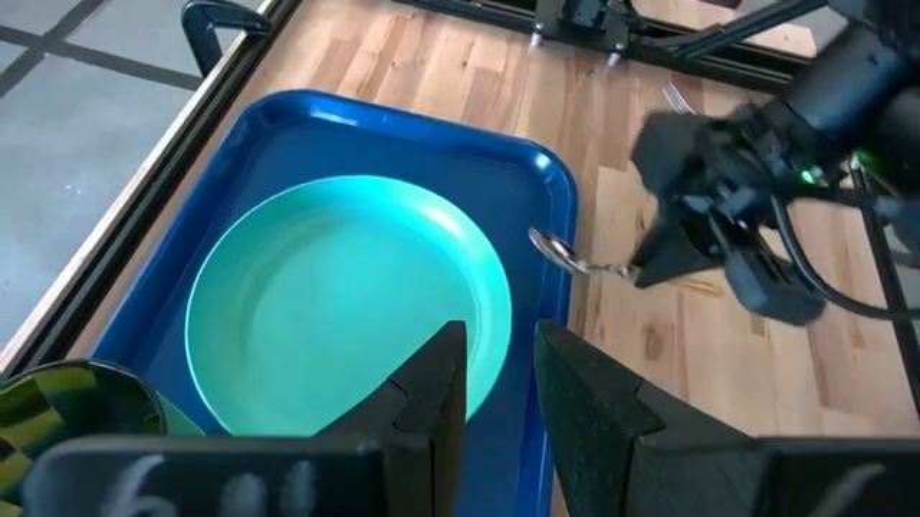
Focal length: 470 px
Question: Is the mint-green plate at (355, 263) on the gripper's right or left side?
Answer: Left

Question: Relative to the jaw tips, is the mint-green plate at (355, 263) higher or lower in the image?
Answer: Higher

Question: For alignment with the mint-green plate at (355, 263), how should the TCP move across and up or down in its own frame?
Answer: 10.9 centimetres left; 8.9 centimetres down

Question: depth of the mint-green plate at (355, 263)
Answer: Approx. 42.2 centimetres

